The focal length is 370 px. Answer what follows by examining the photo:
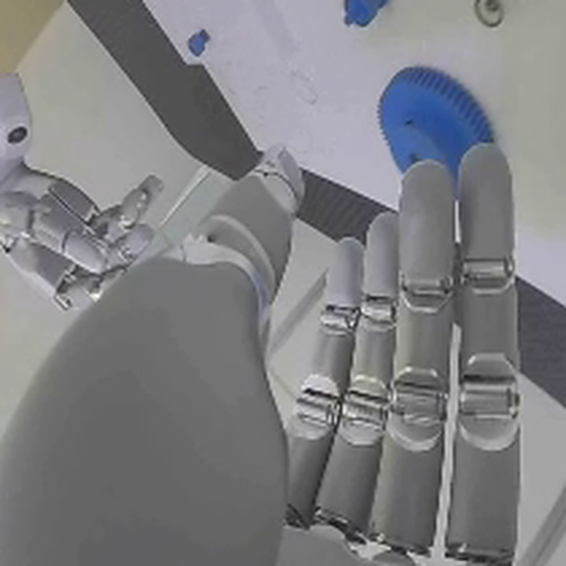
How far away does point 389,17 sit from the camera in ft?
0.460

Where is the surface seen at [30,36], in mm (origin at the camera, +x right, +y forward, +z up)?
(-1105, 1286, 926)

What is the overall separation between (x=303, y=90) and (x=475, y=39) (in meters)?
0.131

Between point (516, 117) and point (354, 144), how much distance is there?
12.2 cm

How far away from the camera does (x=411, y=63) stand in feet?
0.499

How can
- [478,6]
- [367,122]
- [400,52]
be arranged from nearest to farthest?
[478,6] < [400,52] < [367,122]

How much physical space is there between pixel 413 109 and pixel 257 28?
10.8 centimetres

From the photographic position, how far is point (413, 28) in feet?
0.445

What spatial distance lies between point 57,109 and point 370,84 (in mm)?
1672

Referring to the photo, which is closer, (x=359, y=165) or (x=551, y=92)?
(x=551, y=92)

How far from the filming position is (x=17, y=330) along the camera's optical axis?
1146 mm

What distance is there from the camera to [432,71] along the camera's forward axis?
14.5 centimetres

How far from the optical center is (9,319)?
3.703 ft

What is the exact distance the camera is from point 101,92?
1.401 metres

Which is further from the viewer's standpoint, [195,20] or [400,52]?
[195,20]

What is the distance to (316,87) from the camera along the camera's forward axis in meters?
0.219

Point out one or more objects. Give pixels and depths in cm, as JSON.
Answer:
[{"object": "gear", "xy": [437, 111], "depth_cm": 14.6}]

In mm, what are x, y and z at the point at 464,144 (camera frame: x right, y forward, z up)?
(79, 146, 48)
